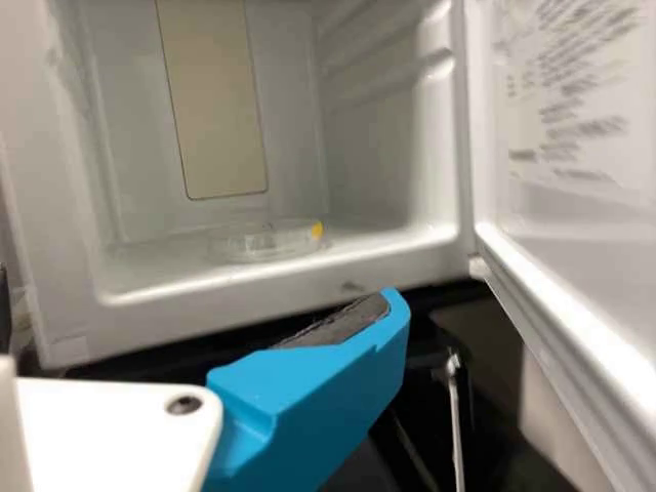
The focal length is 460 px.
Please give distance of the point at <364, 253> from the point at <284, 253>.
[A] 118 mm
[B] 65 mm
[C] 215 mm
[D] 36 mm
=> [B] 65 mm
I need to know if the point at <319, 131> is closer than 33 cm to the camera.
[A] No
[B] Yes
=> [A] No
